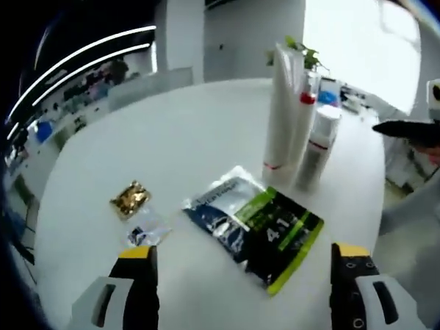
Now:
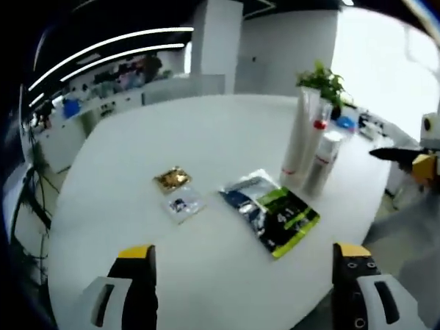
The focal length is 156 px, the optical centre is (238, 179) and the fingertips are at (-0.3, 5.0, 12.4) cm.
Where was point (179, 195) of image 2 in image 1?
[137, 222]
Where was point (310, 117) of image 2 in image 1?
[295, 88]
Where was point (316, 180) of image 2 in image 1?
[313, 173]
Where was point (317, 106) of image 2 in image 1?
[302, 74]
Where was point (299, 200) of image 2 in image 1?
[292, 202]
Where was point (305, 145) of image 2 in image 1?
[291, 128]
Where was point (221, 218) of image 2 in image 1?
[191, 247]
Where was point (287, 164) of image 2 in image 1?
[271, 156]
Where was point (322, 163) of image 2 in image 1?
[319, 150]
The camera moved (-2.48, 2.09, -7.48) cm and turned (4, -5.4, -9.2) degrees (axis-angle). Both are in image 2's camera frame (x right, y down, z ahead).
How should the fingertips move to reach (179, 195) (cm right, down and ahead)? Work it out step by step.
Same point in image 1: (137, 222)
Lens distortion: too large to triangulate
Depth ≈ 25.7 cm
Right of the camera ≈ -10.3 cm
Down from the camera ≈ 2.9 cm
Offset = (right, down, depth) - fingertips = (-10.3, 2.9, 25.7) - (-0.3, 5.0, 12.4) = (-10.0, -2.1, 13.3) cm
If I closed now, would that point be between the fingertips? no
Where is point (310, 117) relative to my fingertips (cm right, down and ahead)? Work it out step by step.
Same point in image 1: (295, 88)
Lens distortion: too large to triangulate
Depth ≈ 21.9 cm
Right of the camera ≈ 11.6 cm
Down from the camera ≈ -10.1 cm
Offset = (right, down, depth) - fingertips = (11.6, -10.1, 21.9) - (-0.3, 5.0, 12.4) = (11.9, -15.1, 9.5) cm
If I closed now, would that point be between the fingertips? no
